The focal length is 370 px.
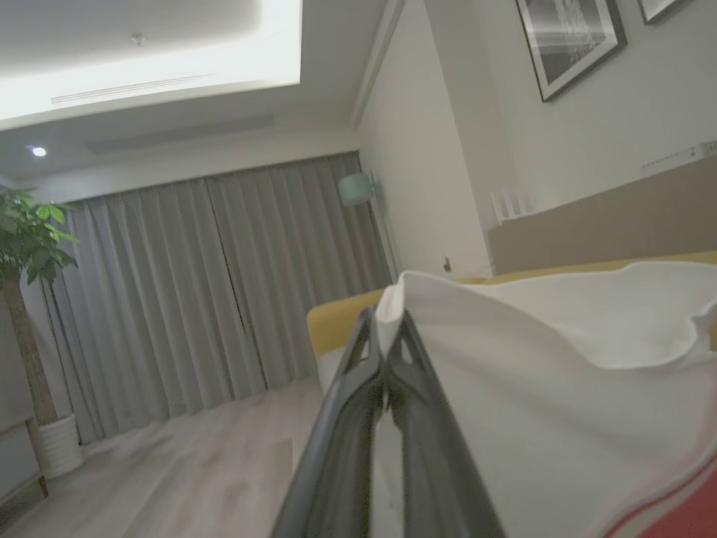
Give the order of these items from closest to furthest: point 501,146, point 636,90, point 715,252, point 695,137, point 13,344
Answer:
point 715,252, point 695,137, point 636,90, point 501,146, point 13,344

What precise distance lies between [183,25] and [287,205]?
1652mm

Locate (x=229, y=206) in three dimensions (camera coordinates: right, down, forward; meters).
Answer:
(-1.217, -0.590, 3.565)

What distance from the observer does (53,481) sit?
7.801ft

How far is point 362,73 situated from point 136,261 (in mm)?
2568

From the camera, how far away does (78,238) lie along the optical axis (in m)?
3.322

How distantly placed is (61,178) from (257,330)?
2160 mm

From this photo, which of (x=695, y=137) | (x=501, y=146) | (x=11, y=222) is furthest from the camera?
(x=11, y=222)

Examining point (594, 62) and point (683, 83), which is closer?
point (683, 83)

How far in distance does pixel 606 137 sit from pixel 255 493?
6.789 ft

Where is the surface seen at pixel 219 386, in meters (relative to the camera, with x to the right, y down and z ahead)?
(-1.286, 1.092, 3.399)

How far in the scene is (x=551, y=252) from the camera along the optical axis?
1389mm

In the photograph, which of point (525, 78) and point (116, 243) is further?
point (116, 243)

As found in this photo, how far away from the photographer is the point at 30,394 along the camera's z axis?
2602mm

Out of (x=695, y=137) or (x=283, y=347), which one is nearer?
(x=695, y=137)

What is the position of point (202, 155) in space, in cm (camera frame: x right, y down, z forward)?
(-145.1, -105.9, 351.5)

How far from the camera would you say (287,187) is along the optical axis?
3.677 meters

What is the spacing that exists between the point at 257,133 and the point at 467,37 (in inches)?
90.72

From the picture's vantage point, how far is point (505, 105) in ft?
6.124

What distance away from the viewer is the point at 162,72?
2.667 m

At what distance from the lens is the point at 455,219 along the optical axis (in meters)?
2.077

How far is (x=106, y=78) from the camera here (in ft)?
8.528

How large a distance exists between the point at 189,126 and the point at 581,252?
326.1 centimetres
